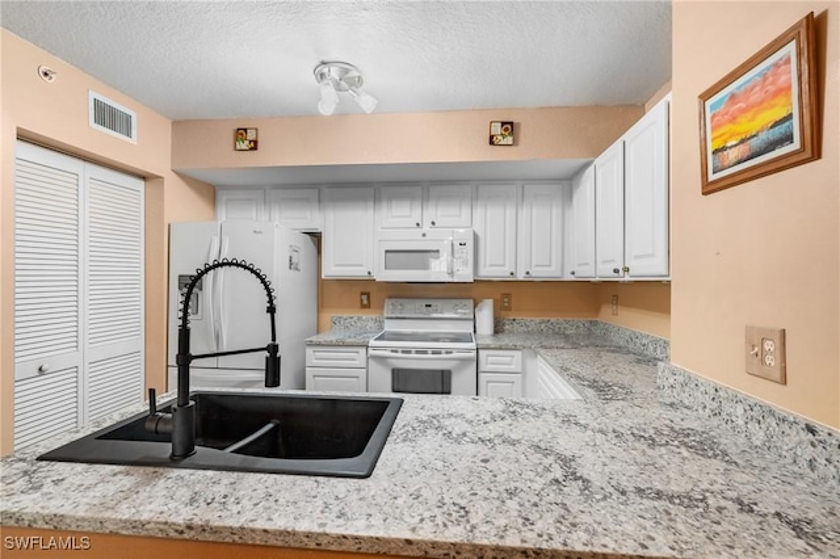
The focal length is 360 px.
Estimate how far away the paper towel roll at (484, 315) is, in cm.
303.1
